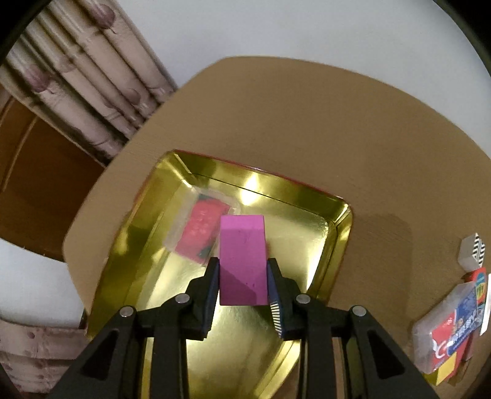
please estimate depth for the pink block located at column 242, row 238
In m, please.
About 0.124 m from the camera.
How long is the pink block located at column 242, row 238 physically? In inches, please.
Approximately 2.3 in.
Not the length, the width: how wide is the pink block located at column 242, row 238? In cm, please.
Best guess: 3.0 cm.
